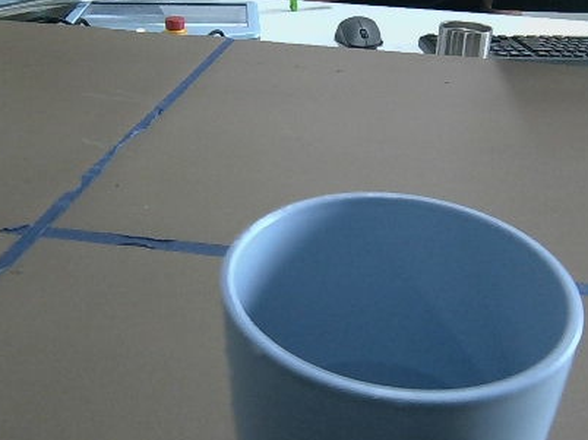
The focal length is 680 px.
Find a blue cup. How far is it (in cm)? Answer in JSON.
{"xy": [404, 331], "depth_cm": 19.4}
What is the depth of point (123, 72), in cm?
60.4
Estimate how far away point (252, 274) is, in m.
0.167
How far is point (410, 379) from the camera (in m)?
0.199
